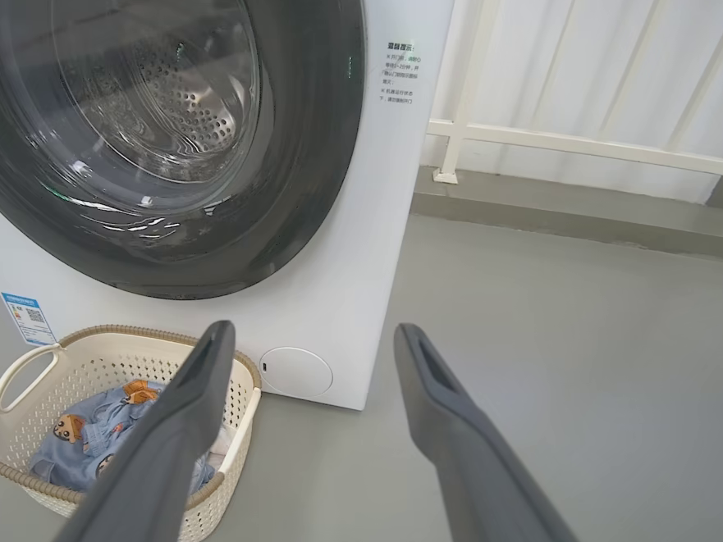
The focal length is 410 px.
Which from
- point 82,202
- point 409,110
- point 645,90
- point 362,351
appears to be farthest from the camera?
point 645,90

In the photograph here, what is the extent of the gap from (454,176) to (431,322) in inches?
22.62

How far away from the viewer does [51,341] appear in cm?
58.3

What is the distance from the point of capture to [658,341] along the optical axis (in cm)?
86.3

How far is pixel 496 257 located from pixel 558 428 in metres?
0.503

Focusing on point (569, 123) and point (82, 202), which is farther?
point (569, 123)

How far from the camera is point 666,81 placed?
1095 millimetres

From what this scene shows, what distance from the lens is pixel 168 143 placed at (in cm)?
45.3

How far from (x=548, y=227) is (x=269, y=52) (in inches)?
42.35

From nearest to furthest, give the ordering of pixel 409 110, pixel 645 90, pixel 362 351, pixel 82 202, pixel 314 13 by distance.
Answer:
pixel 314 13 → pixel 409 110 → pixel 82 202 → pixel 362 351 → pixel 645 90

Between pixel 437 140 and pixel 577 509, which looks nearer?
pixel 577 509

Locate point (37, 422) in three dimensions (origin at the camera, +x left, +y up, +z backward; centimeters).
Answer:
(39.4, -18.7, -44.0)

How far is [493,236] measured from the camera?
3.837 ft

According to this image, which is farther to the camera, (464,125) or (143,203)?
(464,125)

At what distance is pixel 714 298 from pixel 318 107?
1118 millimetres

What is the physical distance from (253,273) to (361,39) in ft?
0.777

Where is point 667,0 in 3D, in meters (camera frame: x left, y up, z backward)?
(-0.675, 0.599, -0.952)

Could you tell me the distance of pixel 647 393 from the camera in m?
0.742

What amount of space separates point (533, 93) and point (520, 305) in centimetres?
60.6

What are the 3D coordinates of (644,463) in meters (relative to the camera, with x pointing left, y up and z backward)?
(-0.396, -0.272, -0.622)

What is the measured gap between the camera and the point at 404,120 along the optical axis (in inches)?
14.26

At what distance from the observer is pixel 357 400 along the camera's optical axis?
23.05 inches

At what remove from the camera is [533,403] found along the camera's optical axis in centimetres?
68.6
